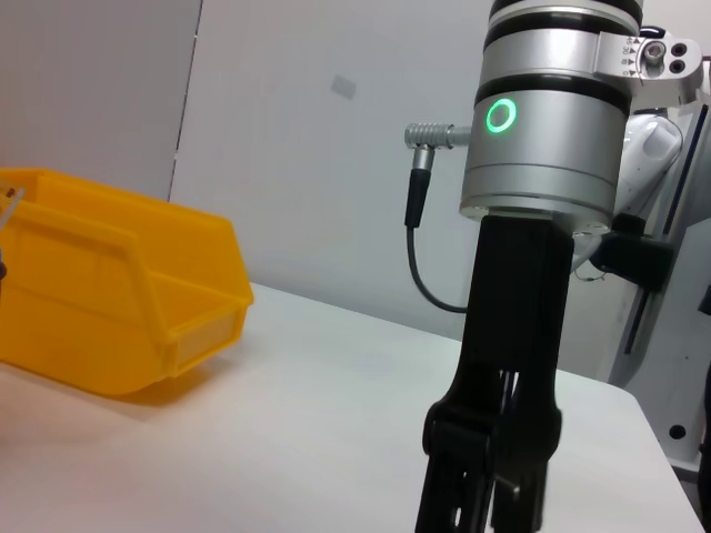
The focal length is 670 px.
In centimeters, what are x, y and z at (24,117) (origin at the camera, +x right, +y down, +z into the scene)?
(-28.2, -13.4, 59.7)

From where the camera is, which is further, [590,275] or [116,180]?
[590,275]

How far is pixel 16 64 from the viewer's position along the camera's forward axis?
570 millimetres

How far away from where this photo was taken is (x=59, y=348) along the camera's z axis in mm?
465

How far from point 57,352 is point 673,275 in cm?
172.3

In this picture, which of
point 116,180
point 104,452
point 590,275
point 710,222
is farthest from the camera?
point 590,275

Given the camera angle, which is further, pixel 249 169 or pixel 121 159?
pixel 249 169

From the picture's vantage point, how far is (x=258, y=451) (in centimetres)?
43.9

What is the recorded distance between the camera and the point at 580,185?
0.23 metres

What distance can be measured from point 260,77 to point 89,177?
254 mm

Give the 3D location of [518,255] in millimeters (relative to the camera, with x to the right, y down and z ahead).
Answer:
(59, -5, 236)

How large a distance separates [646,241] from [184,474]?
1.66 metres

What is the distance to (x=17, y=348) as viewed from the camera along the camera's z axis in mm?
475

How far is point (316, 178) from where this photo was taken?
850mm

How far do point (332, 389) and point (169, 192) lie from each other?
443 mm

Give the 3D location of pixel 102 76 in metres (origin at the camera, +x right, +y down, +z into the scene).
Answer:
(-0.249, -0.197, 0.693)

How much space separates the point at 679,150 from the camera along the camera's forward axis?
174.1 centimetres

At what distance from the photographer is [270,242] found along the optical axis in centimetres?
87.4

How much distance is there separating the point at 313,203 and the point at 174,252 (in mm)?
315

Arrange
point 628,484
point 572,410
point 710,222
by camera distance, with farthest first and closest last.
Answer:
point 710,222
point 572,410
point 628,484

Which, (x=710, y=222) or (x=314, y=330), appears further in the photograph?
(x=710, y=222)

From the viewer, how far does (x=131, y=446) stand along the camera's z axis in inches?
16.23

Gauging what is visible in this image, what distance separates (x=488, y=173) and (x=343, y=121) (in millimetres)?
613
